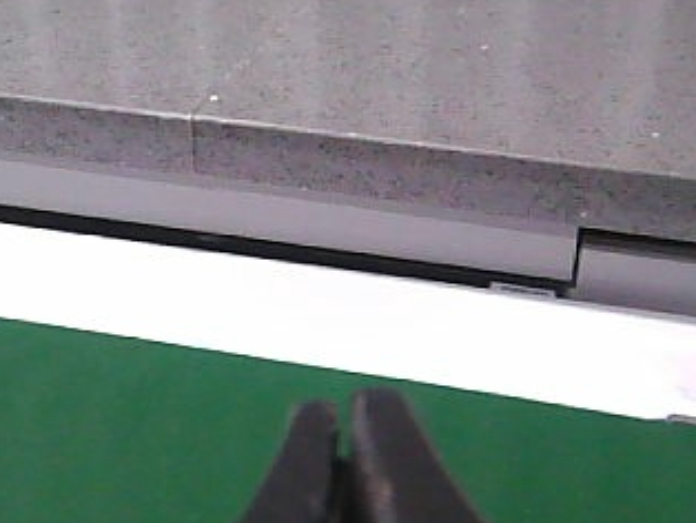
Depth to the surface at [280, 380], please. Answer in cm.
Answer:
It's roughly 43.1cm from the lens.
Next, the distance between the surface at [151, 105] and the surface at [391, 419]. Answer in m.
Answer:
It's about 0.516m.
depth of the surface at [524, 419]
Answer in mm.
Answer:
418mm.
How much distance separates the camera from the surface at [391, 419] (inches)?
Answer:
Somewhere near 4.2in.
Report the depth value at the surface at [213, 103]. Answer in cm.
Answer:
Approximately 60.4cm.
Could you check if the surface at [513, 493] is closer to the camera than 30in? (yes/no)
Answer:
yes
